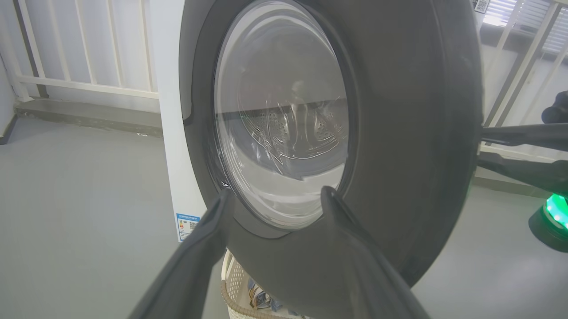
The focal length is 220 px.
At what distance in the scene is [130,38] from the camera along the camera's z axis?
122.1 cm

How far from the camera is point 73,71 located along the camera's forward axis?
51.85 inches

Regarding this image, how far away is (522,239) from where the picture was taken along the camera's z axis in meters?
0.939

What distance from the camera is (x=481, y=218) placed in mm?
1048

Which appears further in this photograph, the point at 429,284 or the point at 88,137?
the point at 88,137

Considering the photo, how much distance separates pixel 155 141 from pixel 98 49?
65.4 centimetres

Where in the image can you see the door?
(400, 133)

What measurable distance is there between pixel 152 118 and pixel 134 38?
0.473m

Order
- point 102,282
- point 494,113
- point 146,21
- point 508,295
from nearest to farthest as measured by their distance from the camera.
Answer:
point 102,282
point 508,295
point 146,21
point 494,113

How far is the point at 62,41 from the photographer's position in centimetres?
122.9

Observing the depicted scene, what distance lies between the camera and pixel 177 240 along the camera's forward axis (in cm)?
68.9

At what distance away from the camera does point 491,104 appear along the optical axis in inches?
50.90

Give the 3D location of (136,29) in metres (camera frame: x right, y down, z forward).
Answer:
(-0.848, -0.817, 1.198)

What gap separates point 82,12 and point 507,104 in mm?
2579

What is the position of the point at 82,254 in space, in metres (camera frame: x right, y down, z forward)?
(-0.575, 0.238, 0.596)

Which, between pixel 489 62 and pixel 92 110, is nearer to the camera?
pixel 489 62

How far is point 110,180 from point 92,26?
0.991 m

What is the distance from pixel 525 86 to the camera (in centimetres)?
122.5
